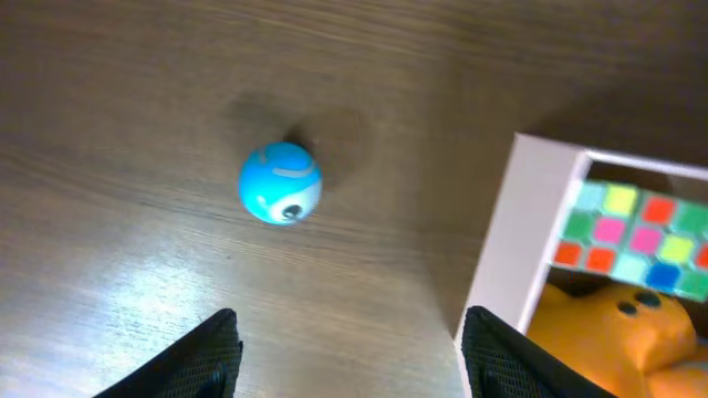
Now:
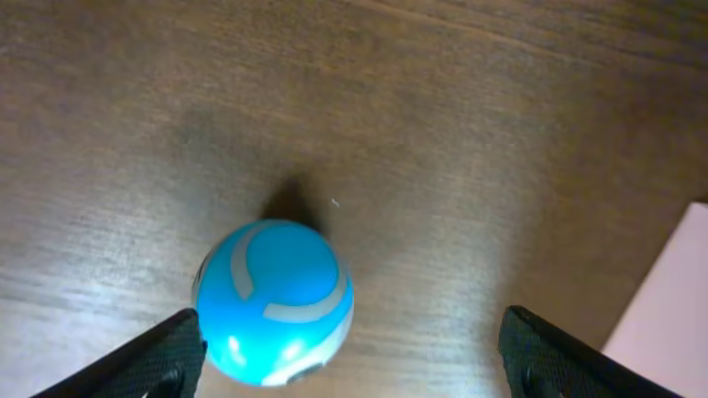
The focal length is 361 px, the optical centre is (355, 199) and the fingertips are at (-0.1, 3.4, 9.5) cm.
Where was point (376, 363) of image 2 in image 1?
[345, 247]
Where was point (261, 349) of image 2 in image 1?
[269, 191]
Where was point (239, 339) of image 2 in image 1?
[260, 186]
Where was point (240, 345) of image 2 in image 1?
[260, 190]
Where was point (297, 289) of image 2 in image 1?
[289, 163]
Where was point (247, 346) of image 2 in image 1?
[263, 190]
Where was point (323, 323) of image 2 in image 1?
[302, 181]
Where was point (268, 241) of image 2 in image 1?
[276, 144]
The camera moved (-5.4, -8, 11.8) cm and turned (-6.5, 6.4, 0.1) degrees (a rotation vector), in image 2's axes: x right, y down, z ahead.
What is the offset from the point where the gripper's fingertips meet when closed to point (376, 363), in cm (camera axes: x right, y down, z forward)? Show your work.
Match in image 1: (345, 247)
Lens distortion: small
With the camera's turn undone = (345, 247) rotated by (6.5, -6.4, -0.1) degrees = (305, 206)
Disparity in y = 206 - 363 = -157 px
Pixels from centre = 206 - 199 = 7 px
Depth = (focal length * move down - pixels from centre * move ahead) / disparity = (361 * (-8) - 7 * 11.8) / (-157) = (-2888 - 82.6) / (-157) = -2970.6 / (-157) = 18.9 cm
Right of the camera = (x - centre x) * depth / focal length = (376 - 355) * 18.9 / 361 = 1.1 cm
Down from the camera = (y - centre y) * depth / focal length = (363 - 199) * 18.9 / 361 = 8.6 cm
Offset = (right, down, depth) - fingertips = (1.1, 8.6, 18.9) - (-0.1, 3.4, 9.5) = (1.2, 5.2, 9.4) cm
Between the fingers? no
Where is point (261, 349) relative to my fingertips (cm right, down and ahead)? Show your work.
Match in image 1: (269, 191)
Lens distortion: small
With the camera's turn undone = (269, 191) rotated by (6.5, -6.4, -0.1) degrees = (224, 149)
Disparity in y = 149 - 349 = -200 px
Pixels from centre = 149 - 199 = -50 px
Depth = (focal length * move down - pixels from centre * move ahead) / disparity = (361 * (-8) - (-50) * 11.8) / (-200) = (-2888 - (-590)) / (-200) = -2298 / (-200) = 11.5 cm
Right of the camera = (x - centre x) * depth / focal length = (261 - 355) * 11.5 / 361 = -3.0 cm
Down from the camera = (y - centre y) * depth / focal length = (349 - 199) * 11.5 / 361 = 4.8 cm
Offset = (right, down, depth) - fingertips = (-3.0, 4.8, 11.5) - (-0.1, 3.4, 9.5) = (-2.9, 1.4, 2.0) cm
Between the fingers? no
